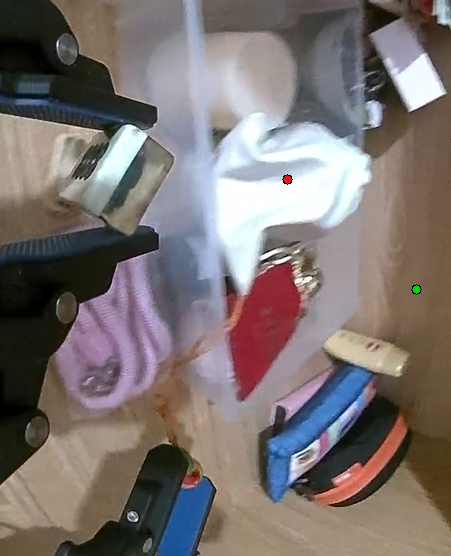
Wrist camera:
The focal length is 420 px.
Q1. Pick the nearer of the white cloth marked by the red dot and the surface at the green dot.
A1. The white cloth marked by the red dot is the nearer one.

